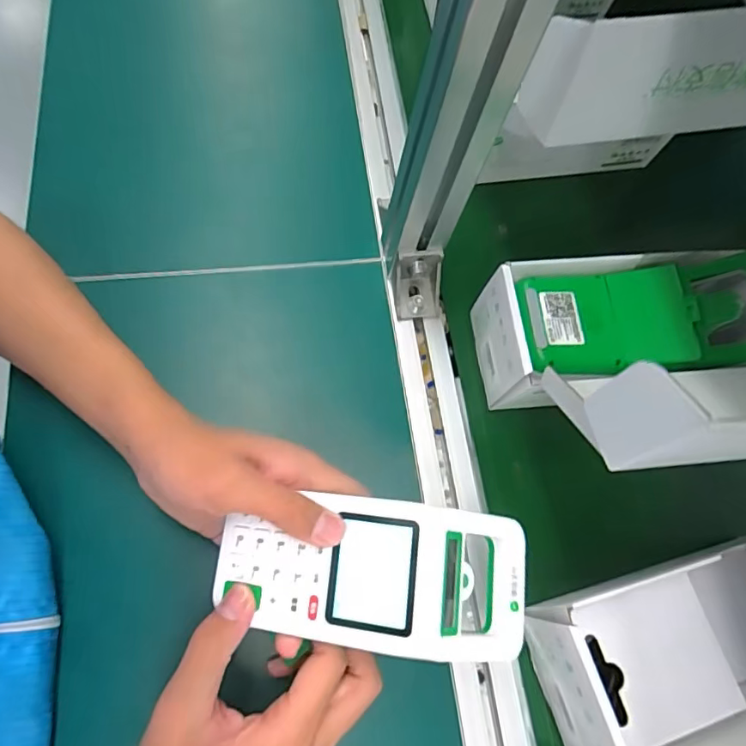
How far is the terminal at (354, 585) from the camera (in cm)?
27.8
